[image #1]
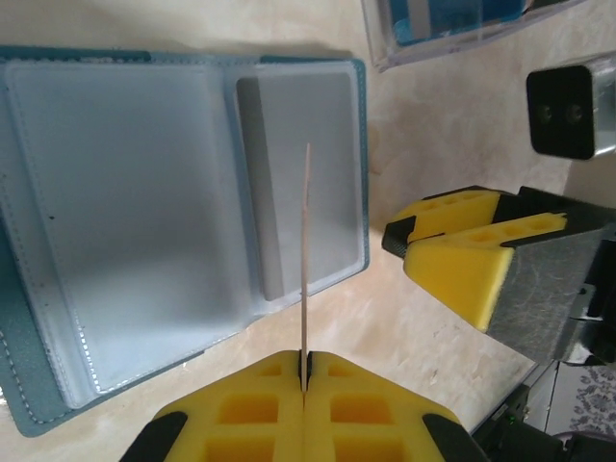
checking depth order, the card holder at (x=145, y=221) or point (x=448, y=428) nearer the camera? point (x=448, y=428)
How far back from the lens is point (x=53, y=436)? 11.7 cm
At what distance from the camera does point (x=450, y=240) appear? 15.3 cm
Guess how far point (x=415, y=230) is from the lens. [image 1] 19.1 cm
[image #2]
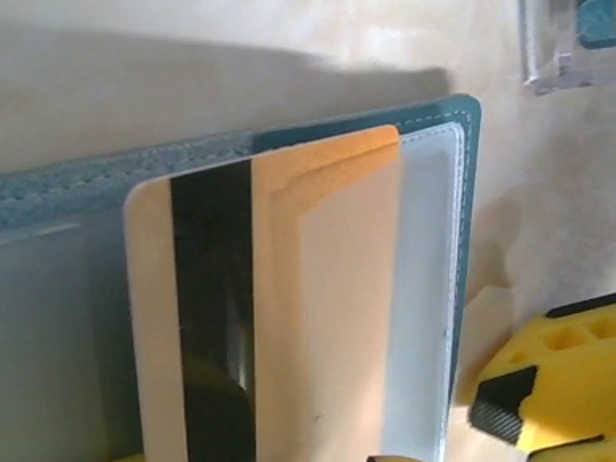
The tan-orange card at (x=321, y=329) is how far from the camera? 9.7 cm
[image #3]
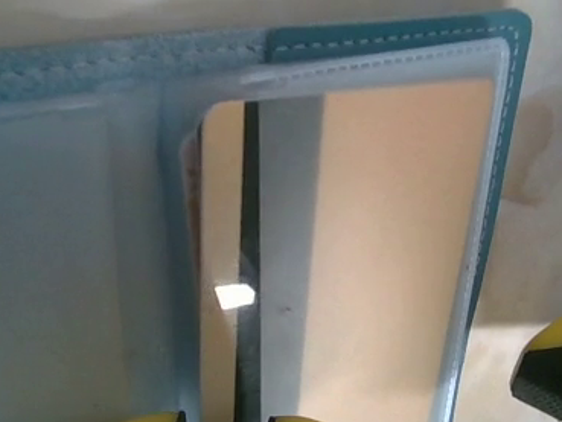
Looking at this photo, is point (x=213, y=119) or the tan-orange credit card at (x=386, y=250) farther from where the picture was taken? the tan-orange credit card at (x=386, y=250)
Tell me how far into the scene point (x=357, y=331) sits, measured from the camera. 11.4 cm
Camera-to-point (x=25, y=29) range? 7.0 cm
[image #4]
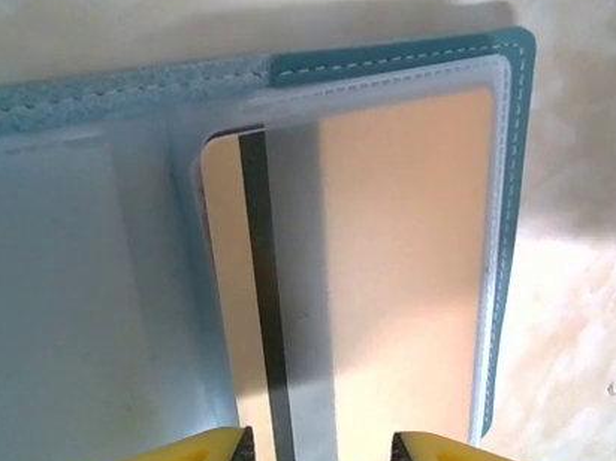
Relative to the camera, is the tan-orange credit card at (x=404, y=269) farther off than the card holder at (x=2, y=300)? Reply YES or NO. YES
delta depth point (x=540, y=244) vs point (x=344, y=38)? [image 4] 5.0 cm
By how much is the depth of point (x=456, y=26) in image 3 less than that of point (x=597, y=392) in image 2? 5.7 cm
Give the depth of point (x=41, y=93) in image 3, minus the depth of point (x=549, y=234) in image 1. -6.8 cm
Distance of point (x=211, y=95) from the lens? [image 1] 12.1 cm
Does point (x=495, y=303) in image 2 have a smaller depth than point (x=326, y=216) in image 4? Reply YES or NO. NO
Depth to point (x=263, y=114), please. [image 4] 8.0 cm
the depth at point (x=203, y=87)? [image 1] 11.9 cm
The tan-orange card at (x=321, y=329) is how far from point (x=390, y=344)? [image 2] 2.7 cm
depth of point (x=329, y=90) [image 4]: 8.6 cm
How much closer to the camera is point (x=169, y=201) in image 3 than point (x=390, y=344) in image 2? 3.5 cm
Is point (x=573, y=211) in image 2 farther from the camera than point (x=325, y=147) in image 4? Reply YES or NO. YES
